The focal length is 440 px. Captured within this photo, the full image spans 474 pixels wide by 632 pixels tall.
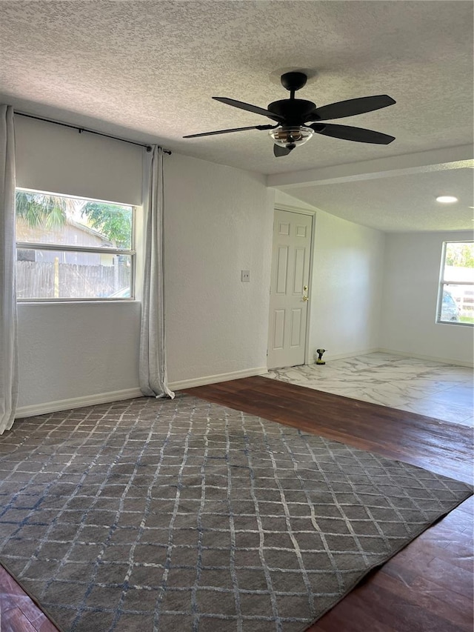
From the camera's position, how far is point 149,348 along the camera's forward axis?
14.2ft

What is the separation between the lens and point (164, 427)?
3.56 m

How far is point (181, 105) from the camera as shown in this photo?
3.19 metres

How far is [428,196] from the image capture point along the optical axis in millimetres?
5324

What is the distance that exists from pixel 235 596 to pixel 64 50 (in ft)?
9.16

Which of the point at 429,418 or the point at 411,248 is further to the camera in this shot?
the point at 411,248

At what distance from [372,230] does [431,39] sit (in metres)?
5.55

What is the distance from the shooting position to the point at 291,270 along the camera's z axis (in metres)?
6.13

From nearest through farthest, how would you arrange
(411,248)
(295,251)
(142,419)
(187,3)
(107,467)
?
(187,3), (107,467), (142,419), (295,251), (411,248)

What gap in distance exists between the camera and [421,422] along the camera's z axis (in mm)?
4051

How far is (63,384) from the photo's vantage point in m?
3.90

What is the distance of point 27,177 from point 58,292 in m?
0.97

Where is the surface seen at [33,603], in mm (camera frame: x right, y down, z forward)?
(-768, 1086, 1678)

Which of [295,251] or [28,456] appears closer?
[28,456]

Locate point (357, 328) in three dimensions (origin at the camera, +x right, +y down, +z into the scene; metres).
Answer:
(2.03, 0.21, 7.49)

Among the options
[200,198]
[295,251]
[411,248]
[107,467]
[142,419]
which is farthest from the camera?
[411,248]

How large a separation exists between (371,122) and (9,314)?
311 cm

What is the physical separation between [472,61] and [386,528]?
249 cm

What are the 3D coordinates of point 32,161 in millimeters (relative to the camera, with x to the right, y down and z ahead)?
(-1639, -1237, 3564)

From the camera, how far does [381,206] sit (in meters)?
5.99

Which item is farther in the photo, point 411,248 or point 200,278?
point 411,248

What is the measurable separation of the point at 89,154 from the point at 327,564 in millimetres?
3587

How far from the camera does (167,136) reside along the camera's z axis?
13.0 ft
